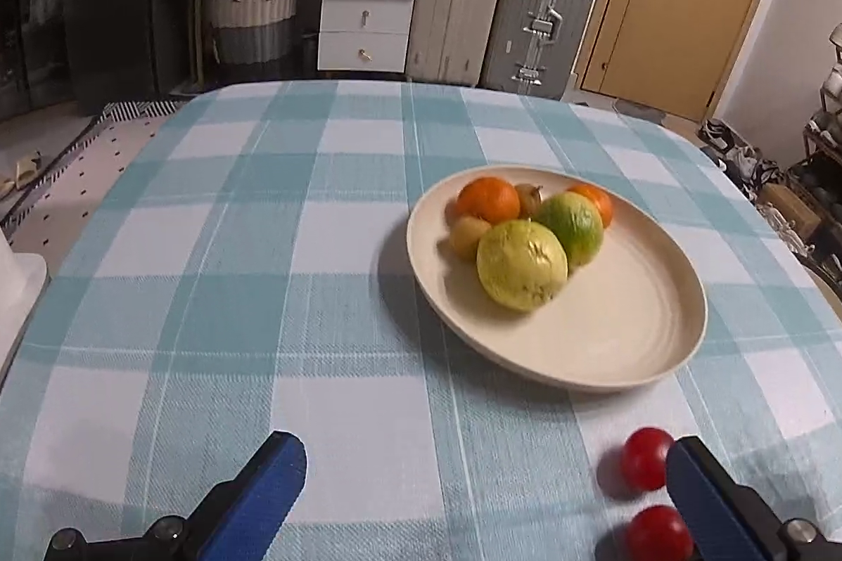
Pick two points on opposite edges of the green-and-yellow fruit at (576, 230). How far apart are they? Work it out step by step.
Real size ≈ 4.8 cm
Edges: (551, 196), (595, 255)
Apparent size = √((595 − 551)² + (255 − 196)²) = 74 px
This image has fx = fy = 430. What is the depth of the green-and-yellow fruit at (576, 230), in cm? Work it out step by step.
Distance = focal length × real size ÷ apparent size = 430 × 4.8 ÷ 74 = 27.9 cm
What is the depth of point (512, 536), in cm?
17.6
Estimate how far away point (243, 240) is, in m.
0.262
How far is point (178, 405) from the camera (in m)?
0.177
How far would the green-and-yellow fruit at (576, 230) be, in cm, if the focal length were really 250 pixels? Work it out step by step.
Distance = focal length × real size ÷ apparent size = 250 × 4.8 ÷ 74 = 16.2 cm
